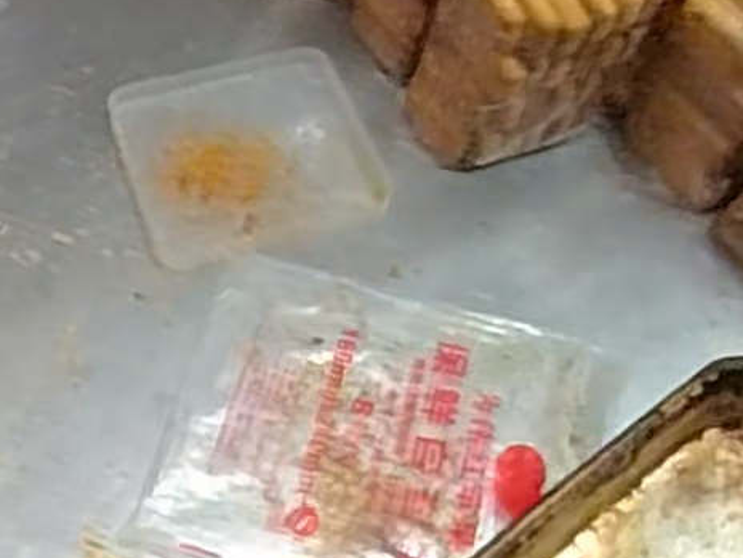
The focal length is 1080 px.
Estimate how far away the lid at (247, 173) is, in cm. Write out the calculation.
Edges: (128, 188), (365, 125)
Real span ~ 14.8 cm
Span in pixels = sqrt((365 - 128)**2 + (188 - 125)**2) = 245 px
Distance from the camera = focal length * real span / span in pixels = 1080 * 14.8 / 245 = 65.2 cm
